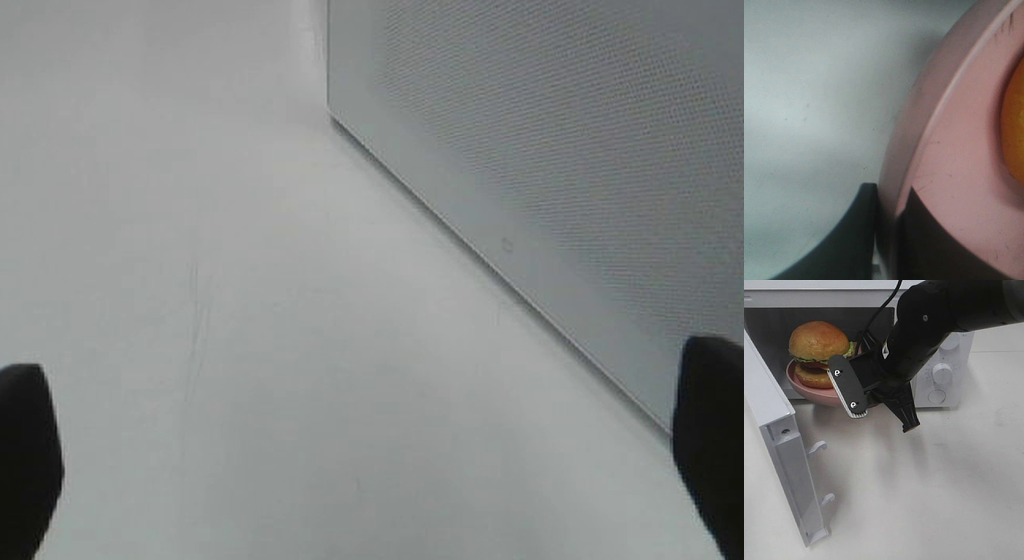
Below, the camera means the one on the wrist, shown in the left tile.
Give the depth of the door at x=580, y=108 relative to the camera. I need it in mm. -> Around 338mm.
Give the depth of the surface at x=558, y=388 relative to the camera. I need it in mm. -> Around 415mm.
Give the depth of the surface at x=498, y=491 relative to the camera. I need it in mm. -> Around 381mm.
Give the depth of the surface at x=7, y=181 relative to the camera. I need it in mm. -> Around 503mm.
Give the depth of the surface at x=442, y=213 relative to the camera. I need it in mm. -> Around 480mm.
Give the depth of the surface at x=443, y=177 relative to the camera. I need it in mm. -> Around 460mm.
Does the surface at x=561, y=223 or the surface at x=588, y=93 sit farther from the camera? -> That's the surface at x=561, y=223.
